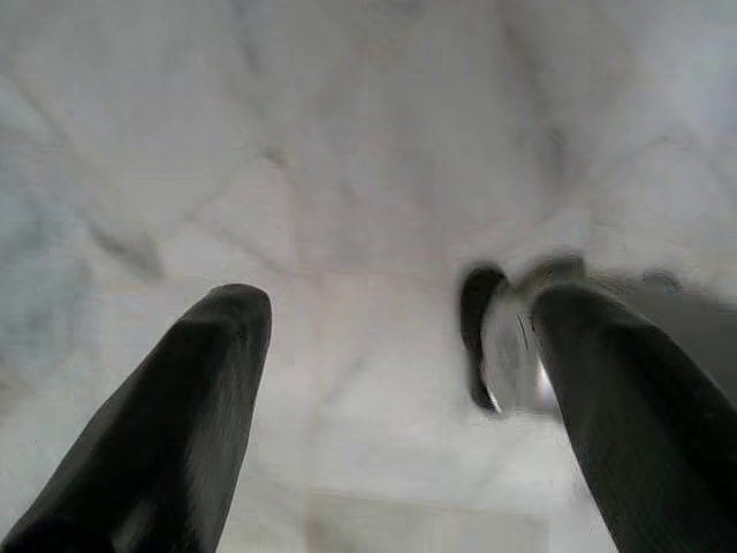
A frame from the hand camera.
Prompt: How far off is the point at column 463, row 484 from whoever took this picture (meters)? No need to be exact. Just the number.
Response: 0.63

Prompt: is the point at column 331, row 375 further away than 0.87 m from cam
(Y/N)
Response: N

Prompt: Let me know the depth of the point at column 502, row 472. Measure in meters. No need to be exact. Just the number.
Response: 0.63

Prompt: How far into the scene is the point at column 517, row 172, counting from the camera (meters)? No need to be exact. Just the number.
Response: 0.59

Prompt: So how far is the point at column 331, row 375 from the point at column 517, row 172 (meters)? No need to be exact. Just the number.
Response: 0.36

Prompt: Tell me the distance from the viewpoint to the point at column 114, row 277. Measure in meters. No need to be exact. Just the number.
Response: 0.67

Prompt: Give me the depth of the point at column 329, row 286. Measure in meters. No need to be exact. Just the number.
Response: 0.63

